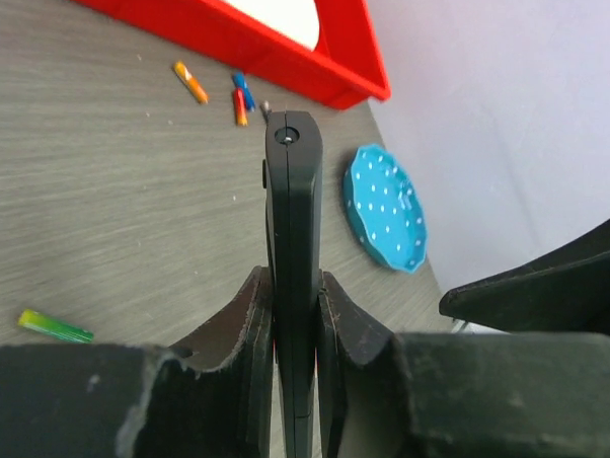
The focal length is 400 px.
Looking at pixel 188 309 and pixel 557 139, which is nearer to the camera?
pixel 188 309

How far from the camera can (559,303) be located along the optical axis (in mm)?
199

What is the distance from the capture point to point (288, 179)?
0.09m

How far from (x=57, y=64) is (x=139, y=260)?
16.3cm

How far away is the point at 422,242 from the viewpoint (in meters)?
0.63

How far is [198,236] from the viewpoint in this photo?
34.8 centimetres

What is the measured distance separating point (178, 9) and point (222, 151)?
0.424 ft

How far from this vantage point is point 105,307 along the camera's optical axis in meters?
0.27

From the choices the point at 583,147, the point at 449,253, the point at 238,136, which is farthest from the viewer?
the point at 449,253

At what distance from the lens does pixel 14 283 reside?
23.8cm

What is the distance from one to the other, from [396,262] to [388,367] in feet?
1.77

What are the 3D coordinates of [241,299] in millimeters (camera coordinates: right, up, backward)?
(-17, -19, -109)

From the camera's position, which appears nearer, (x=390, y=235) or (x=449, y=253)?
(x=390, y=235)

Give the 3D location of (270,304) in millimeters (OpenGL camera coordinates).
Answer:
(-9, -20, -107)

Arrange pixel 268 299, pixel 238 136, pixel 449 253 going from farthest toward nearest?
1. pixel 449 253
2. pixel 238 136
3. pixel 268 299

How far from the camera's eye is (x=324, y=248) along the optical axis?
0.47 metres

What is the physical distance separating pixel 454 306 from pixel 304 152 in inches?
5.76

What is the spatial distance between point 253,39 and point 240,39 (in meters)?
0.01

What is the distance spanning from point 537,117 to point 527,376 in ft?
2.17

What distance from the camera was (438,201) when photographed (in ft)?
2.25

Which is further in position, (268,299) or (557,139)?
(557,139)

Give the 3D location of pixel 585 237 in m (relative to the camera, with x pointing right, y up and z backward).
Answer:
(0.137, -0.004, -0.192)

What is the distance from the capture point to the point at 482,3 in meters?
0.60
